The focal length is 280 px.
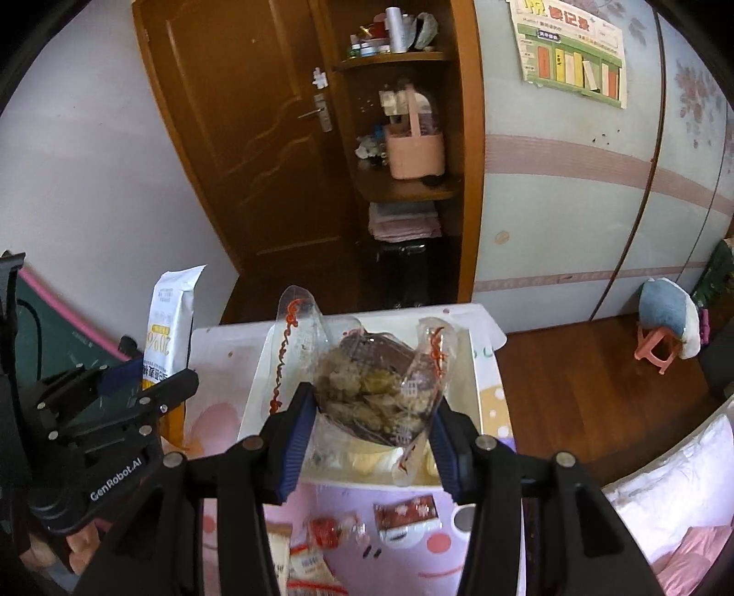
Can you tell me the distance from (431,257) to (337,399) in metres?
1.118

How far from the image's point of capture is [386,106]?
2.106 ft

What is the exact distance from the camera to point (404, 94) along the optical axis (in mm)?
609

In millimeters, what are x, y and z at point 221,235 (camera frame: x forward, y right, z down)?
(1476, -877, -482)

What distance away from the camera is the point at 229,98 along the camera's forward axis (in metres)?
0.889

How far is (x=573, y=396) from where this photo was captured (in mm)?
948

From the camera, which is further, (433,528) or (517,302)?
(517,302)

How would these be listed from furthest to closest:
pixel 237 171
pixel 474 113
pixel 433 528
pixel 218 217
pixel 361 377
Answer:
pixel 218 217
pixel 237 171
pixel 474 113
pixel 433 528
pixel 361 377

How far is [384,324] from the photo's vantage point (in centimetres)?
43.0

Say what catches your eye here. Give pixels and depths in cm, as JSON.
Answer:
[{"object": "small pink cartoon-print table", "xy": [348, 509], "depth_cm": 32.2}, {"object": "floor", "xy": [573, 379], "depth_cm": 99.6}]

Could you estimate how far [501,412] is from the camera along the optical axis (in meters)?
0.374

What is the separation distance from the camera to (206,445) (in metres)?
0.408

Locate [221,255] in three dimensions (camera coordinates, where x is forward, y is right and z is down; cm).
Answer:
(151.8, -88.8, -36.5)

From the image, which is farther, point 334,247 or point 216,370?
point 334,247

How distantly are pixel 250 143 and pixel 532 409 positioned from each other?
175.4 centimetres

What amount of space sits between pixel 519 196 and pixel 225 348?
0.871 metres

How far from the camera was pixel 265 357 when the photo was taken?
1.361ft

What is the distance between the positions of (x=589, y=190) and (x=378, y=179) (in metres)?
0.718
